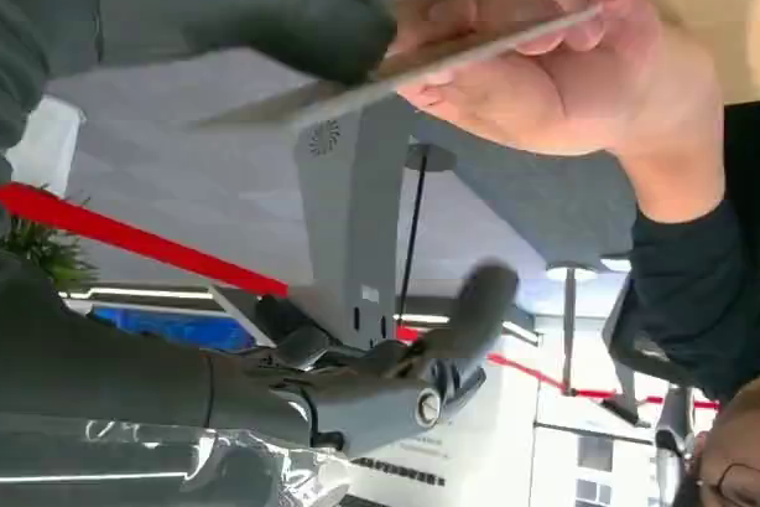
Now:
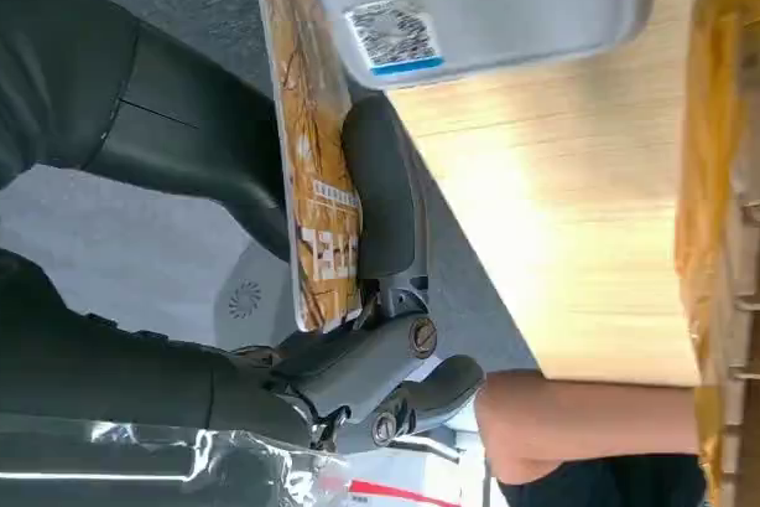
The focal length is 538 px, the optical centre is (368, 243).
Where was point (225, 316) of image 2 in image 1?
[306, 157]
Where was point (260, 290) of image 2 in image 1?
[339, 126]
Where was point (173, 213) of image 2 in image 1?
[241, 82]
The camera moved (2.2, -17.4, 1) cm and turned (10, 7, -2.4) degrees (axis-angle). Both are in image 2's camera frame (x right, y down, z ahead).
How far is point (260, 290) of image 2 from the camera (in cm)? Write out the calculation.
Same point in image 1: (339, 126)
Lens distortion: small
With the camera's turn undone = (339, 126) rotated by (-10, -7, 2.4) degrees = (277, 218)
Disparity in y = 218 - 290 = -72 px
Pixels from centre = 218 - 243 = -25 px
Depth = (focal length × move down - pixels from centre × move ahead) / disparity = (538 × (-17.4) - (-25) × 1) / (-72) = (-9361.2 - (-25)) / (-72) = -9336.2 / (-72) = 129.7 cm
